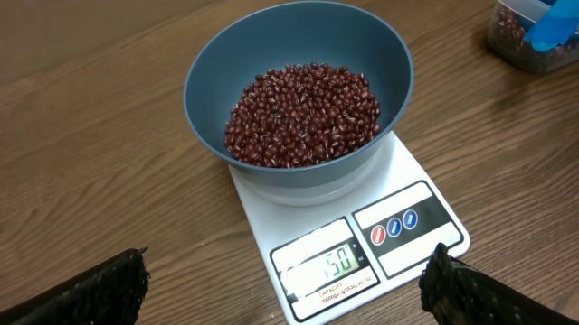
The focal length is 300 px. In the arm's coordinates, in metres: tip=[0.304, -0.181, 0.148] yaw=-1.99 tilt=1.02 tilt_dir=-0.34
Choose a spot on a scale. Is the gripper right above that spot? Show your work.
Scale: pixel (408, 171)
Spot straight below the gripper: (314, 311)
Offset right in the image ≈ 0.083 m
Offset up in the image ≈ 0.105 m
Image right, in the arm's axes = (cos(yaw), sin(yaw)) = (cos(-1.99), sin(-1.99)) = (-0.407, -0.913)
Image up, in the arm's axes = (-sin(yaw), cos(yaw)) = (0.913, -0.407)
Move = offset right × image right + offset up × image up = 0.083 × (-0.407, -0.913) + 0.105 × (0.913, -0.407) = (0.062, -0.119) m
Goal = tip + move = (0.304, -0.181) + (0.062, -0.119) = (0.366, -0.300) m
Distance to move = √(0.062² + (-0.119)²) = 0.134 m
Lined up (within 0.02 m)? 0.134 ≥ 0.02, so no
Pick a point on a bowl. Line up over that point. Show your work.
Bowl: pixel (298, 176)
Spot straight below the gripper: (314, 311)
Offset right in the image ≈ -0.003 m
Offset up in the image ≈ 0.071 m
Image right, in the arm's axes = (cos(yaw), sin(yaw)) = (cos(-1.99), sin(-1.99)) = (-0.407, -0.913)
Image up, in the arm's axes = (-sin(yaw), cos(yaw)) = (0.913, -0.407)
Move = offset right × image right + offset up × image up = -0.003 × (-0.407, -0.913) + 0.071 × (0.913, -0.407) = (0.066, -0.026) m
Goal = tip + move = (0.304, -0.181) + (0.066, -0.026) = (0.370, -0.207) m
Distance to move = √(0.066² + (-0.026)²) = 0.071 m
Lined up already (within 0.02 m)? 0.071 ≥ 0.02, so no
